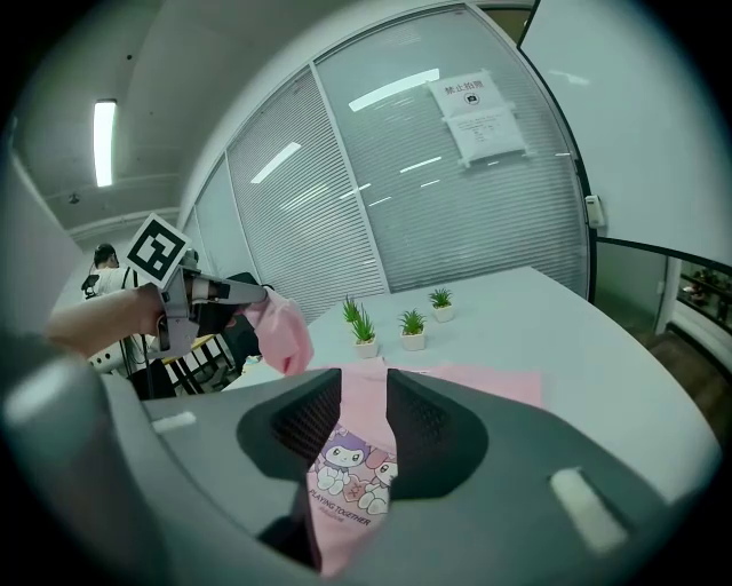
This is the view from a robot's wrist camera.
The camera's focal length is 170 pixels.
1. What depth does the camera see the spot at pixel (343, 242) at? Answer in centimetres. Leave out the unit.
96.5
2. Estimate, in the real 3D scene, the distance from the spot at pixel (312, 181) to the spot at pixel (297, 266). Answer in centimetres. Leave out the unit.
56.3
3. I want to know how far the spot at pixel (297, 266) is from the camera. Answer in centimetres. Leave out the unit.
115.8
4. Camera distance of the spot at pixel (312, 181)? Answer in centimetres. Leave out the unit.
91.5
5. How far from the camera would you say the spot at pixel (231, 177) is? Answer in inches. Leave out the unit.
46.6
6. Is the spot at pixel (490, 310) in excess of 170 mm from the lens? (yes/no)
yes
